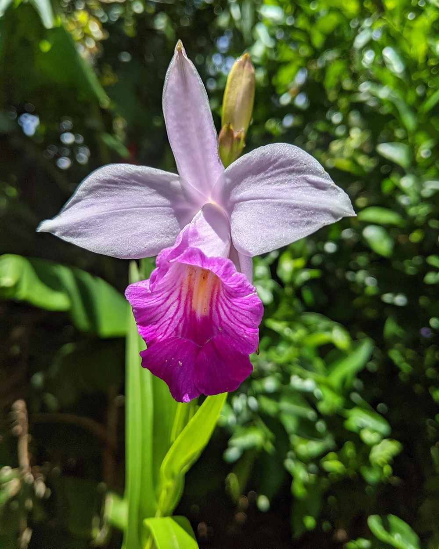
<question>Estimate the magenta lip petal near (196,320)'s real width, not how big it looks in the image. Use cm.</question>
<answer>2.8 cm, roughly.</answer>
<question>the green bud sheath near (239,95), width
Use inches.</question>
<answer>Close to 0.3 in.</answer>
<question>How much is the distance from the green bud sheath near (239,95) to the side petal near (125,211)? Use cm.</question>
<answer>My estimate is 3.9 cm.</answer>
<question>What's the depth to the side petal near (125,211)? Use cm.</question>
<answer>10.9 cm.</answer>
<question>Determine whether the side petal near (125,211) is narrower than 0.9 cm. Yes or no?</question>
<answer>No.</answer>
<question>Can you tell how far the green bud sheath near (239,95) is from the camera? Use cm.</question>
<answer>Somewhere near 11.3 cm.</answer>
